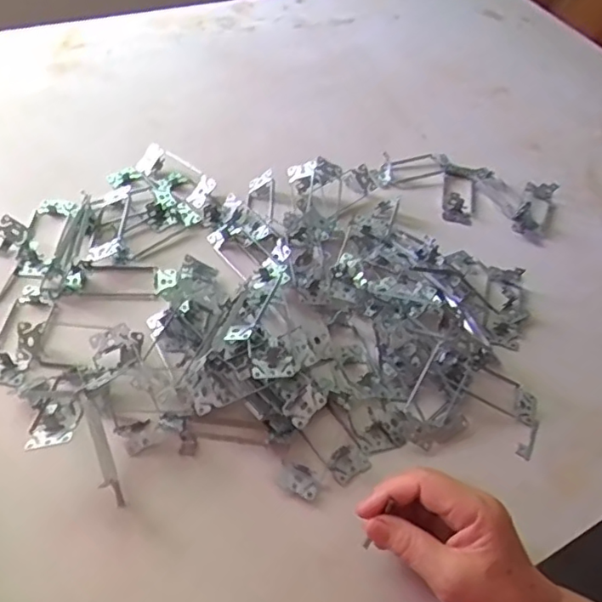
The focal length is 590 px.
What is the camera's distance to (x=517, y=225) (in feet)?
2.078

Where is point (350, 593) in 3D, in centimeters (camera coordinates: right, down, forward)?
(3.5, 20.4, 41.2)

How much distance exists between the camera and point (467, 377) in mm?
519

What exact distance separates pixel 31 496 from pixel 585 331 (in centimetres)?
50.9

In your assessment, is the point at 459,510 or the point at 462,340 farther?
the point at 462,340

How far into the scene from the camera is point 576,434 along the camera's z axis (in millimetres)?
501

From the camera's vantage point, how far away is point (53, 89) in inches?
30.09

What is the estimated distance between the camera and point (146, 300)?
555mm

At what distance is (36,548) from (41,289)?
0.238m

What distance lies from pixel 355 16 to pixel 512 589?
0.858 metres

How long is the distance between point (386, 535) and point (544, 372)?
23.8 cm

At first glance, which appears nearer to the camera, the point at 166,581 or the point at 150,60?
the point at 166,581

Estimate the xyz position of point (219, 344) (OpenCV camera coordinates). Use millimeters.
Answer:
(-68, 37, 497)

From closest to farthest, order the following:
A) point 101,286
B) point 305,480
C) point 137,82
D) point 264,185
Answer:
point 305,480
point 101,286
point 264,185
point 137,82

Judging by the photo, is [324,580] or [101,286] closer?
[324,580]

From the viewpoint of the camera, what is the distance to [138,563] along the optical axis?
0.413m

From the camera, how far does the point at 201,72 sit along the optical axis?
0.773m

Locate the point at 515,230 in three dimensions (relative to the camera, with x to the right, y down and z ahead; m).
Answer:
(0.231, -0.075, 0.633)

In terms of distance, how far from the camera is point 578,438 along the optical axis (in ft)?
1.637

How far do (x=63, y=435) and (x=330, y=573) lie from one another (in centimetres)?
21.4

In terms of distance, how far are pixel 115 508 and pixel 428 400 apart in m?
0.267

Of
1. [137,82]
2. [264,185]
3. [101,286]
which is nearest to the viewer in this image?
[101,286]

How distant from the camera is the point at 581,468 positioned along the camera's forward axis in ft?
1.595
